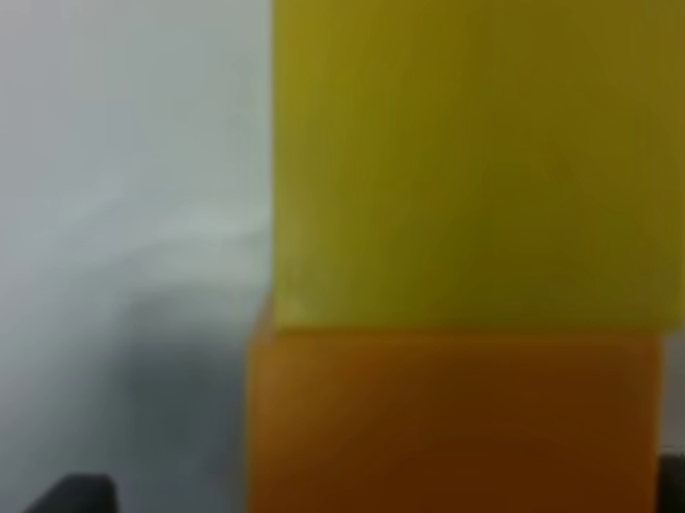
Q: Can you measure the point at (94,89) to the point at (124,14) (mm)?
A: 10
Q: What is the distance between the yellow block near (484,117) and the point at (481,173), measured point to point (mm)?
A: 6
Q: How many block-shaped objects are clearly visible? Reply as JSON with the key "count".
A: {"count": 2}
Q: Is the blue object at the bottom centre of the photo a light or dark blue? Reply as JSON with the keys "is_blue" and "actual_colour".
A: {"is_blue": false, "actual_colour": "orange"}
Q: I'd like to know the distance between the point at (211,187) and the scattered orange block near (451,484). Measure in mm.
A: 50
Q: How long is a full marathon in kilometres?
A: About 42.2 kilometres
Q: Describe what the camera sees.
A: A yellow block and an orange block fill most of the blurry close-up, with the yellow one above the orange one. Behind them is a pale grey surface with a soft shadow on the left. Dark shapes, probably gripper tips, show at the lower corners.
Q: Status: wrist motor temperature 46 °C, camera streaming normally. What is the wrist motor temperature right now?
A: The wrist motor temperature is 46 °C.
